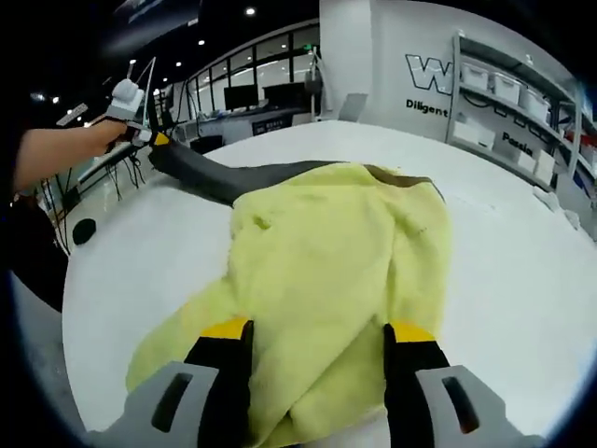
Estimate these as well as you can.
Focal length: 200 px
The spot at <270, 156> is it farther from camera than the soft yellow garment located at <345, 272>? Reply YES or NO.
YES
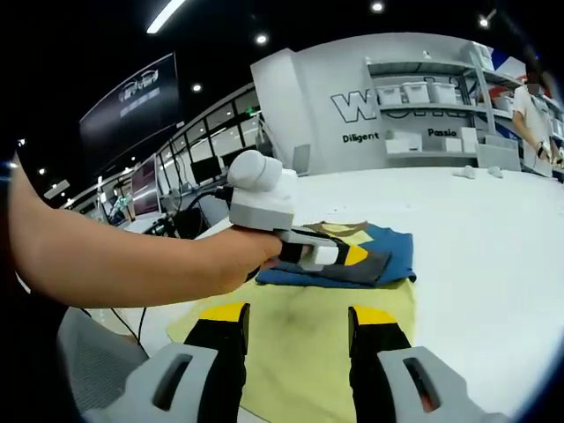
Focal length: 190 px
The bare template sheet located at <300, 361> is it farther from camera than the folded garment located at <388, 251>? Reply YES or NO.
NO
